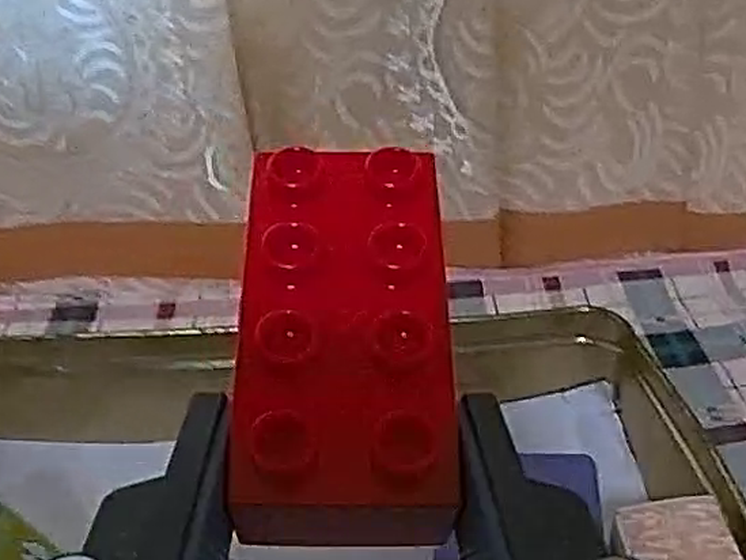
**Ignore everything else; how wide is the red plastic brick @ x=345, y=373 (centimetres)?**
2.9 centimetres

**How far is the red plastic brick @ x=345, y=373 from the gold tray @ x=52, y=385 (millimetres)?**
174 millimetres

